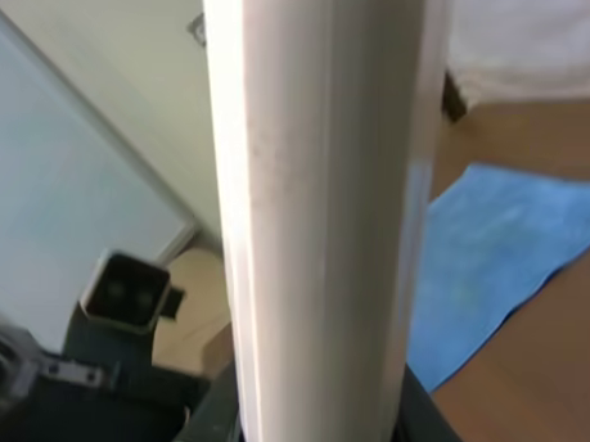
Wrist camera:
Input: Tell me how far into the scene point <468, 184> sits, measured from the camera. (Unit: cm)
Output: 67.1 cm
Input: Give an estimate of the distance between point <125, 361> and point <480, 206>. (Unit: cm)
Output: 52.2 cm
Input: Which of these is closer to the viewer: point <49, 370> or point <302, 76>?
Output: Point <302, 76>
Input: Looking at this photo, what's the depth of point <480, 206> (cm)?
Output: 60.2 cm
Input: Estimate, in the real 3D scene, the distance from point <302, 76> to point <49, 370>. (Unit: cm)
Output: 23.0 cm
